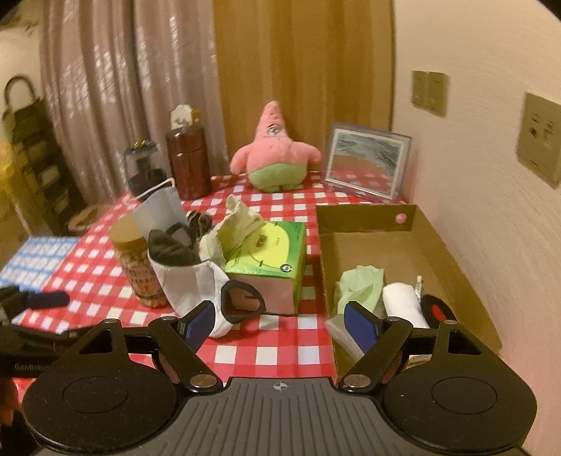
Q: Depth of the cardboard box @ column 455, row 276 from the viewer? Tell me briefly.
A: The cardboard box @ column 455, row 276 sits 34.1 centimetres from the camera.
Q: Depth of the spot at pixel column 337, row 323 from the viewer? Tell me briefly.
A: The spot at pixel column 337, row 323 sits 27.7 centimetres from the camera.
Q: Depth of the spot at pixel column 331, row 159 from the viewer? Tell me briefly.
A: The spot at pixel column 331, row 159 sits 66.8 centimetres from the camera.
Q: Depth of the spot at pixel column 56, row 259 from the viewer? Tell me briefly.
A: The spot at pixel column 56, row 259 sits 95.6 centimetres from the camera.
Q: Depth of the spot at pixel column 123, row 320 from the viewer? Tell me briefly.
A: The spot at pixel column 123, row 320 sits 37.4 centimetres from the camera.
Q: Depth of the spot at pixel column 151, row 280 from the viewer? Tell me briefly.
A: The spot at pixel column 151, row 280 sits 37.2 centimetres from the camera.
